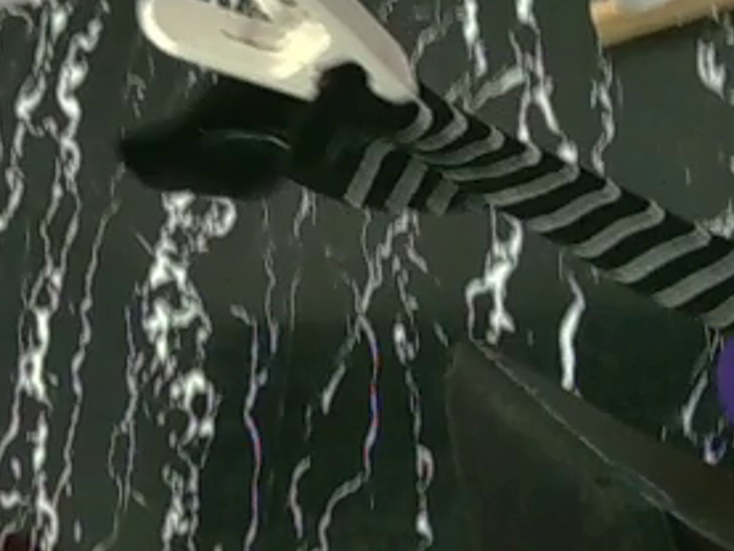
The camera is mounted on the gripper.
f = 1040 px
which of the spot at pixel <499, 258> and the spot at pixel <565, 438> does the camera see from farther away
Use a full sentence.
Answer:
Of the spot at pixel <499, 258> and the spot at pixel <565, 438>, the one farther from the camera is the spot at pixel <499, 258>.
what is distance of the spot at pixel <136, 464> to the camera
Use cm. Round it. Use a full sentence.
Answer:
The range from the camera to the spot at pixel <136, 464> is 64 cm.
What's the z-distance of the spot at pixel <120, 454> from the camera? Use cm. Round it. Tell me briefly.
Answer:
The spot at pixel <120, 454> sits 64 cm from the camera.
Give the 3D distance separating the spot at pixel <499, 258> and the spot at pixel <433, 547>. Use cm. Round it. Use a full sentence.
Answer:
A straight line from the spot at pixel <499, 258> to the spot at pixel <433, 547> would be 16 cm long.
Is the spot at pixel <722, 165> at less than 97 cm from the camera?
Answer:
Yes
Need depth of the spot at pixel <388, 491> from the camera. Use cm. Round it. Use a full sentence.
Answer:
The spot at pixel <388, 491> lies at roughly 57 cm from the camera.
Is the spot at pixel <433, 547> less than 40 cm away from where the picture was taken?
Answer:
No
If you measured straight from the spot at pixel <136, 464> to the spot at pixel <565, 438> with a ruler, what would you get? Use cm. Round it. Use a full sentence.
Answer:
The 3D distance between the spot at pixel <136, 464> and the spot at pixel <565, 438> comes to 56 cm.
